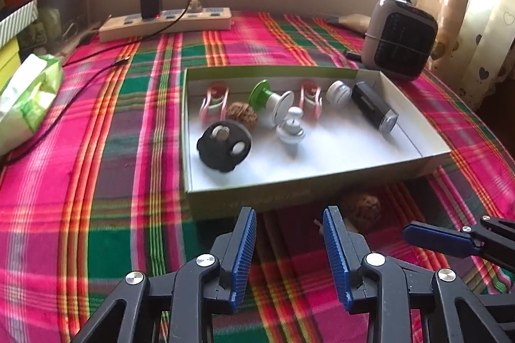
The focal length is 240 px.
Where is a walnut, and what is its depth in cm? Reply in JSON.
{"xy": [241, 114], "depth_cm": 19.9}
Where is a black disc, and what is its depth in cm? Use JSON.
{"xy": [223, 145], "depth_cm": 17.5}
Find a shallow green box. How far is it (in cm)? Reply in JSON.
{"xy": [249, 197], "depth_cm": 14.4}
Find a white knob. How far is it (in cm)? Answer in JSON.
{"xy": [292, 129], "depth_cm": 20.7}
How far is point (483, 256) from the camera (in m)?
0.117
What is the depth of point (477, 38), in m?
0.598
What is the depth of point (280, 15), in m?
0.513
